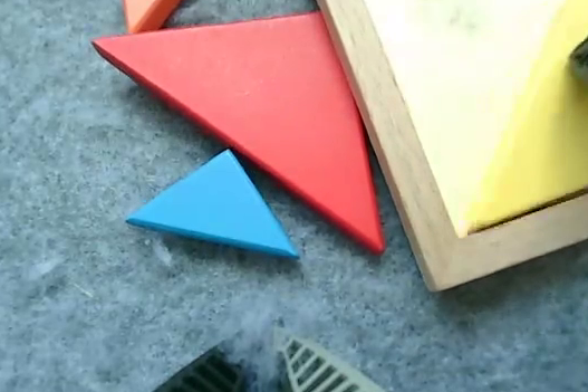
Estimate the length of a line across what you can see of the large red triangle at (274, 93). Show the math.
Actual span ≈ 4.1 cm
Edges: (234, 149), (324, 24)
Span in pixels = √((324 − 234)² + (149 − 24)²) = 154 px
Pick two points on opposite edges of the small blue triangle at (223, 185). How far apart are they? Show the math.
Actual span ≈ 2.4 cm
Edges: (212, 242), (230, 151)
Span in pixels = √((230 − 212)² + (242 − 151)²) = 93 px
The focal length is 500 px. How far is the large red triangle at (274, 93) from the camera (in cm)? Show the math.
Depth = focal length × actual span / span in pixels = 500 × 4.1 / 154 = 13.3 cm
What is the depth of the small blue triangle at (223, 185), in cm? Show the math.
Depth = focal length × actual span / span in pixels = 500 × 2.4 / 93 = 12.9 cm
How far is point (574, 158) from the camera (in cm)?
12.9
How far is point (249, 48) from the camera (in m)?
0.136
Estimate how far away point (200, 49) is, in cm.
13.7
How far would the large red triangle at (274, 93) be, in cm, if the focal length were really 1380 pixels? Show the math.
Depth = focal length × actual span / span in pixels = 1380 × 4.1 / 154 = 36.7 cm
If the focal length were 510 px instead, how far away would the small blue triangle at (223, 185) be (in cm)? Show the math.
Depth = focal length × actual span / span in pixels = 510 × 2.4 / 93 = 13.2 cm
